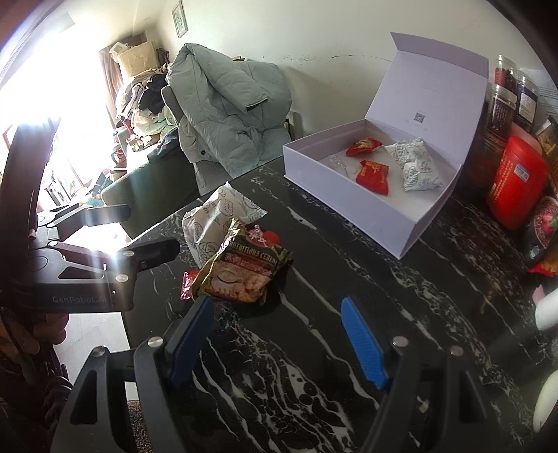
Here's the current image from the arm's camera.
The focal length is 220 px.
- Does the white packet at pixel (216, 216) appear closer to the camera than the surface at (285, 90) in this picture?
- Yes.
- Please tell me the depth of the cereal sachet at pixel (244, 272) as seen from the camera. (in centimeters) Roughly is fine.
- About 20cm.
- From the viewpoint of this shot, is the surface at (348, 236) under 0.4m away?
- Yes.
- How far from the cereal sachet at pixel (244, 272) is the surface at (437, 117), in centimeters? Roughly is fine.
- About 42cm.
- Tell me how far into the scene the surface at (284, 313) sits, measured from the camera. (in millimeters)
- About 203mm.
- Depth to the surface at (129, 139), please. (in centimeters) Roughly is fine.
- About 165cm.
